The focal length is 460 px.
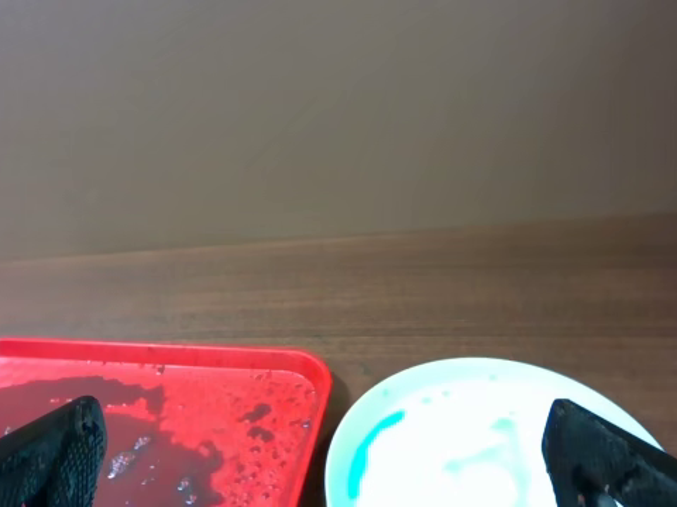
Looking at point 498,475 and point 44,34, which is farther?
point 44,34

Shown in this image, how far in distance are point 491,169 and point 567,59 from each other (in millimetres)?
145

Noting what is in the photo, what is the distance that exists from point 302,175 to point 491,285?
0.907 feet

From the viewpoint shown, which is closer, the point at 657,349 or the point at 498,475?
the point at 498,475

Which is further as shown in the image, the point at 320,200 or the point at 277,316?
the point at 320,200

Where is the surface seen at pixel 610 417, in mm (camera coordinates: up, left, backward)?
(-101, -166, -283)

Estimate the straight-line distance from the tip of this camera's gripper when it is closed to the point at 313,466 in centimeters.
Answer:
22.9

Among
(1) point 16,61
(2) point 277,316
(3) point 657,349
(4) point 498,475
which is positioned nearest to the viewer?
(4) point 498,475

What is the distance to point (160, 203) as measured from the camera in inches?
25.24

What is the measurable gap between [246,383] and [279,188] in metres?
0.308

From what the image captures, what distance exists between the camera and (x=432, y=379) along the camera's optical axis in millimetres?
334

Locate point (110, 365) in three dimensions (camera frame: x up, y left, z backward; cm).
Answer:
(-10.6, 21.6, -42.5)

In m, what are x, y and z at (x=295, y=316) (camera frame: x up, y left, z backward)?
(-0.064, 0.044, -0.469)

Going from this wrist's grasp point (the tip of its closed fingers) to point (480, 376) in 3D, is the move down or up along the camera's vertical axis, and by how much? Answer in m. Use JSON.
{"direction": "down", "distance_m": 0.054}

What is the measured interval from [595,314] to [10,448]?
0.450 m

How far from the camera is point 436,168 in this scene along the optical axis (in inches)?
23.02

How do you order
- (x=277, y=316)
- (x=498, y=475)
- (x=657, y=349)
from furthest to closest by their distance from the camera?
1. (x=277, y=316)
2. (x=657, y=349)
3. (x=498, y=475)

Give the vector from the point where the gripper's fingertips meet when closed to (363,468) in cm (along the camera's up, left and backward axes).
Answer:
(-10.1, -1.8, -19.3)

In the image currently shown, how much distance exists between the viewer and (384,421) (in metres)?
0.314

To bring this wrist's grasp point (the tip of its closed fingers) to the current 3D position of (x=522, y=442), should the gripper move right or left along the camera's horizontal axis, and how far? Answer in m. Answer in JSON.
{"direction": "right", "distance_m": 0.121}

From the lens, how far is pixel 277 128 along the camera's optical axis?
1.900 feet

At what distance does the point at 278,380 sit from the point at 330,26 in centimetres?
39.6

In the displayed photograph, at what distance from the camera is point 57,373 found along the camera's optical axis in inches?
16.56

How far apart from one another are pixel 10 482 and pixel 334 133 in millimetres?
544

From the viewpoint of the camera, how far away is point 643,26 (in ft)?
1.636

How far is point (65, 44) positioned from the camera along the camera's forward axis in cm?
55.4

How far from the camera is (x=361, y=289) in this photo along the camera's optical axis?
19.90 inches
